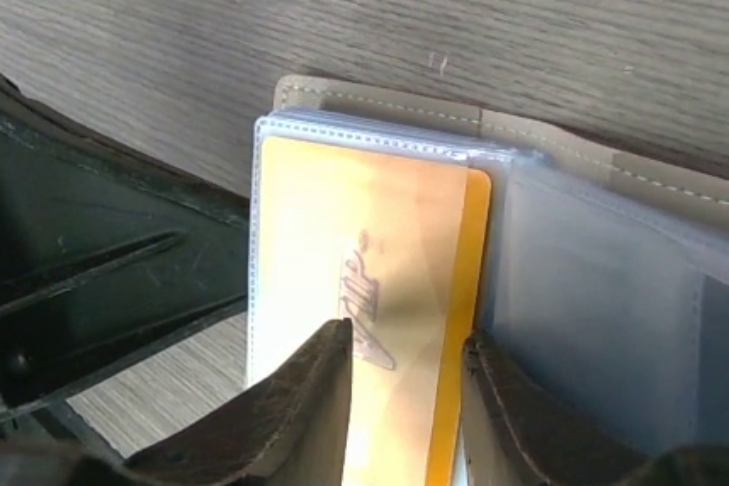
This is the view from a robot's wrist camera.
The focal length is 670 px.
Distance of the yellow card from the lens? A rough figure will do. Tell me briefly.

The scene depth at the yellow card is 6 inches.

